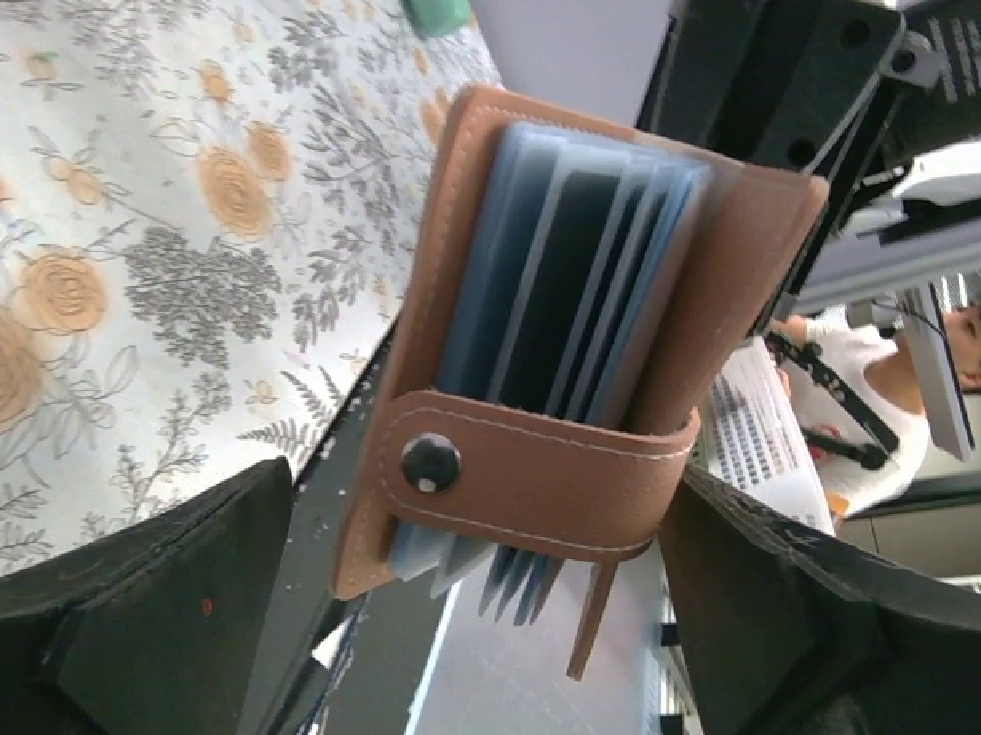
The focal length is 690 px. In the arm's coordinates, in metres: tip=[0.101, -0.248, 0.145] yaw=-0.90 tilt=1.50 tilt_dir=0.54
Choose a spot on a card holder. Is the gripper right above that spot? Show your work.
Card holder: pixel (550, 486)
Where the gripper would land: (75, 565)
Gap right in the image ≈ -0.030 m, ignoring height (the point only appears right of the landing spot because of the viewpoint)
Gap up in the image ≈ -0.020 m, ignoring height (the point only appears above the landing spot because of the viewpoint)
Image right, in the arm's axes = (cos(yaw), sin(yaw)) = (cos(-0.90), sin(-0.90)) = (0.622, -0.783)
Image up, in the arm's axes = (-sin(yaw), cos(yaw)) = (0.783, 0.622)
Move = gap right · image right + gap up · image up = -0.030 · (0.622, -0.783) + (-0.020) · (0.783, 0.622) = (-0.034, 0.011) m
Goal = tip + move = (0.101, -0.248) + (-0.034, 0.011) = (0.067, -0.237) m
Length of the move = √((-0.034)² + 0.011²) = 0.036 m
Lined up (within 0.02 m)? 0.036 ≥ 0.02, so no
